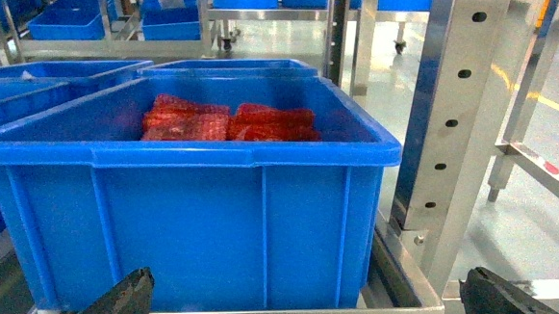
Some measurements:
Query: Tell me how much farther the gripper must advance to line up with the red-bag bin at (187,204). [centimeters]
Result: about 18.6 centimeters
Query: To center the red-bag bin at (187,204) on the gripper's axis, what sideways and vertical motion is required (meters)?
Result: 0.079 meters left and 0.096 meters down
